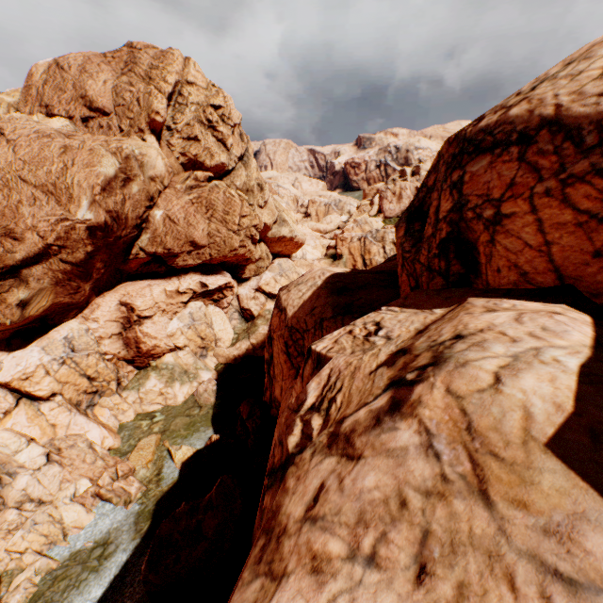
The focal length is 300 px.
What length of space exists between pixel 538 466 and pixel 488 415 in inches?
33.6

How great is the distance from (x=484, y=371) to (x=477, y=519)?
2.23 m

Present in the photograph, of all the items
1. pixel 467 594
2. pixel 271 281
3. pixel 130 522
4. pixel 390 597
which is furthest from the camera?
pixel 271 281

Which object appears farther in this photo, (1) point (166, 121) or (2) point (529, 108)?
(1) point (166, 121)

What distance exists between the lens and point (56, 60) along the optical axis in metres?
30.7

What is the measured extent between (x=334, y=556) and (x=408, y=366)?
3.61 metres

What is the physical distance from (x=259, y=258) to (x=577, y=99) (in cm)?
3782

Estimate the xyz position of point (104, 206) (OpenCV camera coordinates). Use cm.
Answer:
(-1590, -763, 2428)

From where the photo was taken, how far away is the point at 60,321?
27062 millimetres

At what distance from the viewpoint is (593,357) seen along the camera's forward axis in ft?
15.2

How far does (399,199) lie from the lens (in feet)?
186

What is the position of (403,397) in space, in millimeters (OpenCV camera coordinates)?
(1883, 1762, 5555)

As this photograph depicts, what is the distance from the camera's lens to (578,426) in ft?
12.4

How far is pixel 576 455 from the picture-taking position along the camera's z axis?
357cm

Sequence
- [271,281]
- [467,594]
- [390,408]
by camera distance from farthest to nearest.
[271,281] > [390,408] > [467,594]

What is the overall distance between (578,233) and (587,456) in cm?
564

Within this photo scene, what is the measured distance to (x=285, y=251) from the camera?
45594 mm

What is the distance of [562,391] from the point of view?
423 cm

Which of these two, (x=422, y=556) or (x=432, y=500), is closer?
(x=422, y=556)

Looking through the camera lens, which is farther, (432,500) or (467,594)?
(432,500)

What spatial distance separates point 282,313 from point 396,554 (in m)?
17.5

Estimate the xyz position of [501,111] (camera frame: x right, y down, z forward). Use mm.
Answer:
(6054, -5741, 9117)

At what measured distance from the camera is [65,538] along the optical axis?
18922 millimetres
